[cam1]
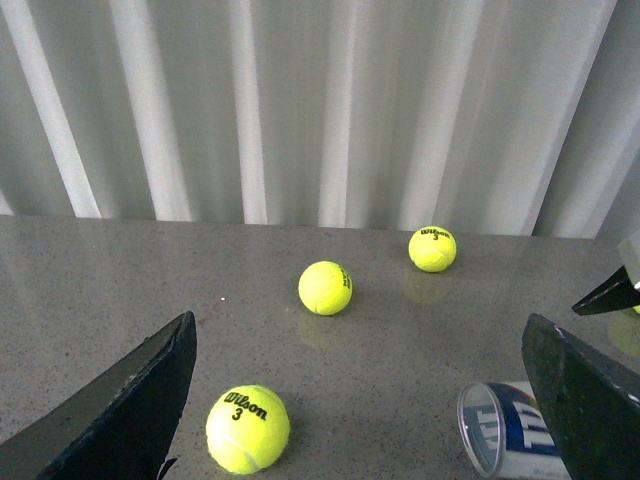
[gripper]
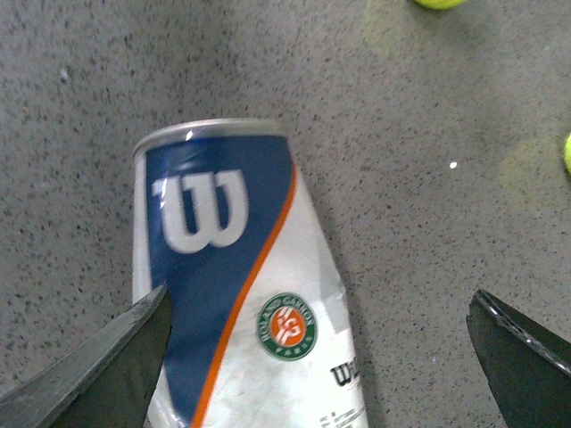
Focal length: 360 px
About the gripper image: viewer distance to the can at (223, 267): 0.140 metres
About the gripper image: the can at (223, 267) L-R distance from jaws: left 0.032 metres
